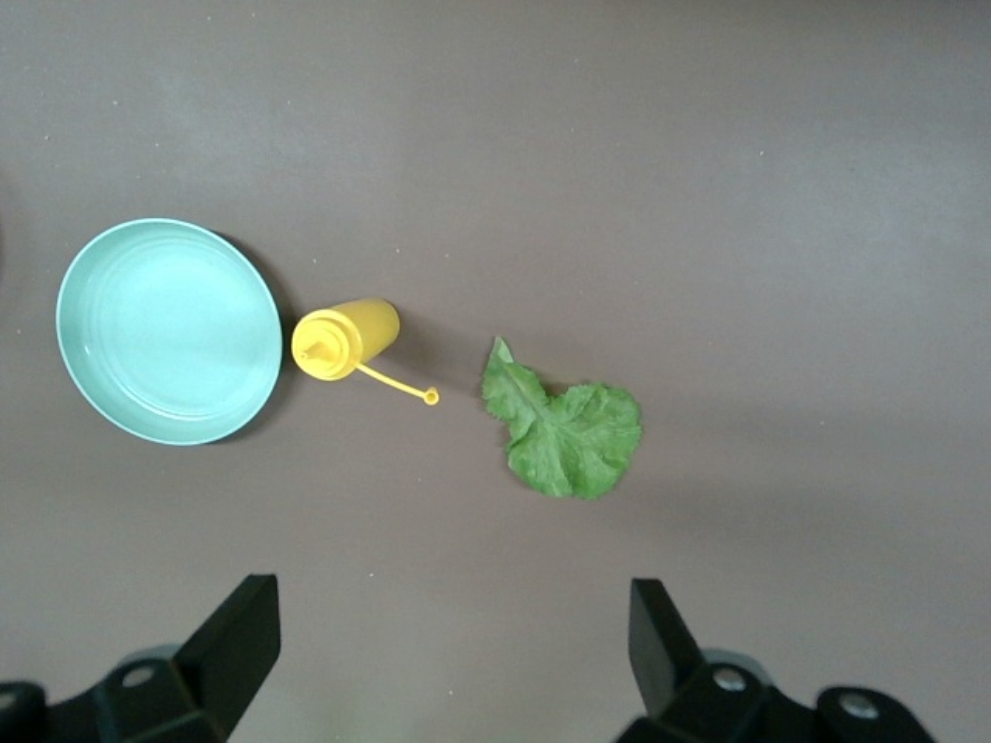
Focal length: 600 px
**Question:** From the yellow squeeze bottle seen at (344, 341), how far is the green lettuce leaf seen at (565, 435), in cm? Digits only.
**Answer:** 23.3

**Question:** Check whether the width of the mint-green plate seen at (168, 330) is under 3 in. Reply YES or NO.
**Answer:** NO

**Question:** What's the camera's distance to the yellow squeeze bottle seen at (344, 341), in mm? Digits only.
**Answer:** 388

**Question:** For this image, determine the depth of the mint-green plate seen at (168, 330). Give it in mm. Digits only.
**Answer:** 537

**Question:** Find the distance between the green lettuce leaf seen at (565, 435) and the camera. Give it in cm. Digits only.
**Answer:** 53.9

